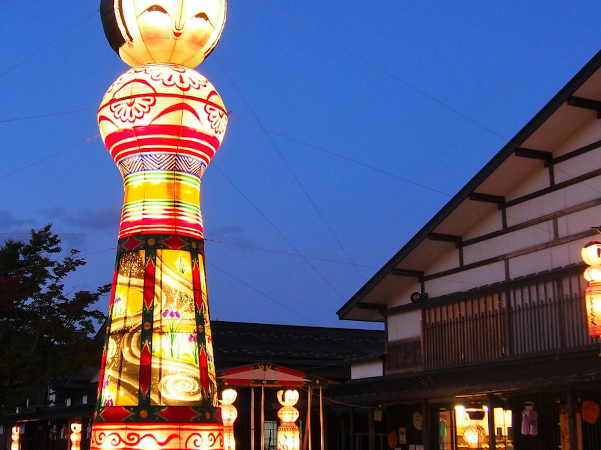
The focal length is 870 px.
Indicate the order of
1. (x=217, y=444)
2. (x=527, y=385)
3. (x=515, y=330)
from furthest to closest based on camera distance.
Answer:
(x=515, y=330) → (x=527, y=385) → (x=217, y=444)

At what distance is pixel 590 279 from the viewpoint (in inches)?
663

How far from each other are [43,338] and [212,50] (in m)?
17.6

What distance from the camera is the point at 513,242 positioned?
66.6 feet

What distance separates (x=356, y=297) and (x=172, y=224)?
13.5 meters

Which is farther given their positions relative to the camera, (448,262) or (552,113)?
(448,262)

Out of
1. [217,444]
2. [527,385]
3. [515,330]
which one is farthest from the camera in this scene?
[515,330]

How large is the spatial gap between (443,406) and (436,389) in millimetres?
3237

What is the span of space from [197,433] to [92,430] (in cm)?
137

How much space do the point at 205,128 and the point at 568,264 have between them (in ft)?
32.4

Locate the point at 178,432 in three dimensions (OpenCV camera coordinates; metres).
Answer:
(-1.52, 2.57, 10.75)

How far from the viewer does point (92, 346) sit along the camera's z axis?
91.8 ft

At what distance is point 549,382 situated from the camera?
15.3 meters

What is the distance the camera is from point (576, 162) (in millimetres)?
18885

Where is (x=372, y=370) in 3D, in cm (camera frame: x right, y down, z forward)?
(206, 417, 2506)

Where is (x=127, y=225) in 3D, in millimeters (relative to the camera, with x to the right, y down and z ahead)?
(-2290, 13, 11491)

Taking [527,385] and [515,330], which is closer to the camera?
[527,385]

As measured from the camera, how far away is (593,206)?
1813cm

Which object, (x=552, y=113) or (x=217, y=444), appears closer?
(x=217, y=444)

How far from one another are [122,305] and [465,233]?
12.6m

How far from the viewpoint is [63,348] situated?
27.6 m

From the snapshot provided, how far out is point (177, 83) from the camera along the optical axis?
11.5 meters

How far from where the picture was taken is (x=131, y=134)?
11.5 meters
